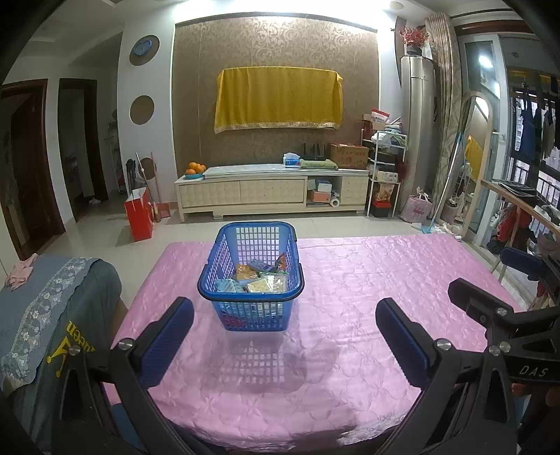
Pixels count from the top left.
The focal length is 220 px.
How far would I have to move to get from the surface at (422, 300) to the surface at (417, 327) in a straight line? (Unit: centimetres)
48.3 centimeters
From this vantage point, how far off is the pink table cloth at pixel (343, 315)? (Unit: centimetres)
42.4 centimeters
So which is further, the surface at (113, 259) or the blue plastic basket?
The surface at (113, 259)
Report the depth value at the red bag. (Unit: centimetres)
141.2 centimeters
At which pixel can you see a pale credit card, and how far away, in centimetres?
This image doesn't seem to have a pale credit card in it.
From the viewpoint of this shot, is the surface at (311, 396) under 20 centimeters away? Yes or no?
No
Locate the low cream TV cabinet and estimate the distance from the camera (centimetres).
(273, 191), 174.0 centimeters
